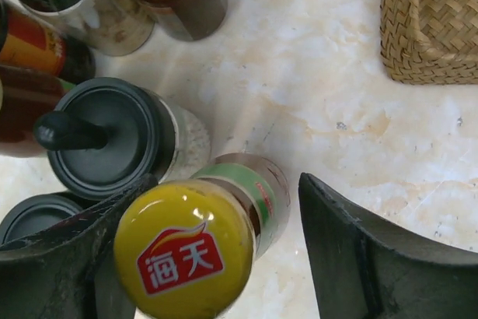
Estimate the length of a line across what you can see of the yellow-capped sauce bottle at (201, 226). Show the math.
True span: about 2.9 cm
Endpoints: (180, 180), (235, 298)
Apparent span = sqrt((235 - 180)^2 + (298 - 180)^2) = 130 px
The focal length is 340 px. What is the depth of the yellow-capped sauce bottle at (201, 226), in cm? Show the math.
Distance from the camera = focal length * true span / apparent span = 340 * 2.9 / 130 = 7.6 cm
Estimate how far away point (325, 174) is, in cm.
25.5
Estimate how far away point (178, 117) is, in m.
0.199
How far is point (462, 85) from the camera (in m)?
0.247
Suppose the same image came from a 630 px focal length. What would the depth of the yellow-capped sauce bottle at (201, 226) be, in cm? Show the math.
Distance from the camera = focal length * true span / apparent span = 630 * 2.9 / 130 = 14.1 cm
